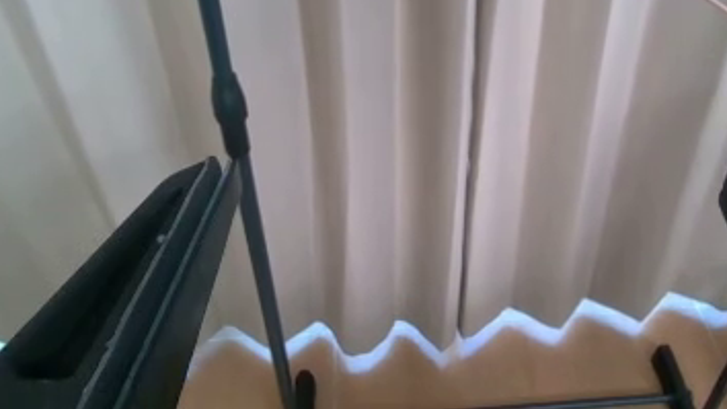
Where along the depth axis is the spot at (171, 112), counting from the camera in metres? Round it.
1.1 m.
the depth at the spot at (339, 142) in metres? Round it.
1.1 m.
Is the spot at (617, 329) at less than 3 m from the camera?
Yep.
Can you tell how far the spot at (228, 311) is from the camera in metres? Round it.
1.4 m.
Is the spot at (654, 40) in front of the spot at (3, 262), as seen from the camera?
Yep.
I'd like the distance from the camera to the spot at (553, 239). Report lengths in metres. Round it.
1.3 m.
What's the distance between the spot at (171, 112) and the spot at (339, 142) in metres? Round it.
0.3 m.
